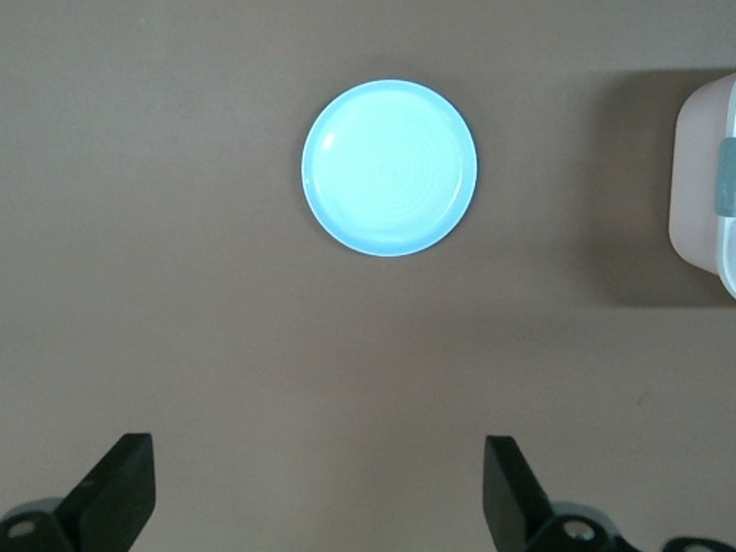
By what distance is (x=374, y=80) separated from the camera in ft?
1.958

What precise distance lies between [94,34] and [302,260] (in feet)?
1.089

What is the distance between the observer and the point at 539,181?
61.7 cm

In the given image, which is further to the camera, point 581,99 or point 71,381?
point 71,381

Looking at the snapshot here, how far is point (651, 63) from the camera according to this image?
0.593 meters

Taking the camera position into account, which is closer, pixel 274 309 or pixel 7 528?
pixel 7 528

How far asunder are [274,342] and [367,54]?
33.7 cm

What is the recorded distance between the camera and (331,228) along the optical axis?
0.613 meters

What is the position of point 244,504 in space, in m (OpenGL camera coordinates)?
(-0.151, -0.279, -0.689)

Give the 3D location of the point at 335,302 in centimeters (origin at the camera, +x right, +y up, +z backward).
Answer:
(-3.7, -2.9, -64.2)

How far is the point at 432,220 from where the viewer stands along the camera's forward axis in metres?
0.616

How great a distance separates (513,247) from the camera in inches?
24.82

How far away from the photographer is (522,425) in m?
0.670

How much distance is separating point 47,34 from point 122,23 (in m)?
0.084

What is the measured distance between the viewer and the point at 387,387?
661 mm

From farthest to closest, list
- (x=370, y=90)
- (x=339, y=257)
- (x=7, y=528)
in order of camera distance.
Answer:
(x=339, y=257) → (x=370, y=90) → (x=7, y=528)

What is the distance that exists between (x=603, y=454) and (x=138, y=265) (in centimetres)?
58.6

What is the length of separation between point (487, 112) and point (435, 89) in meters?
0.062

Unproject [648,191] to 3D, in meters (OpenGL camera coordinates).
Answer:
(0.308, 0.093, -0.619)

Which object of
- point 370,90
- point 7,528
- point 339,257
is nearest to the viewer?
point 7,528

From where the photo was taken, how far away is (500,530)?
134mm

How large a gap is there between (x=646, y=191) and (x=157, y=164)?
541 mm

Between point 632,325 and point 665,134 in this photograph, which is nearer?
point 665,134
